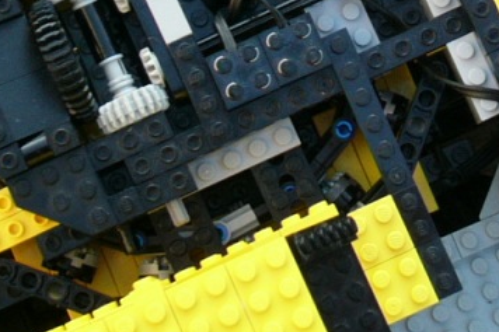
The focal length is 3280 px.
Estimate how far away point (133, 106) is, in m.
0.909
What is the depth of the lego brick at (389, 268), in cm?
90.2
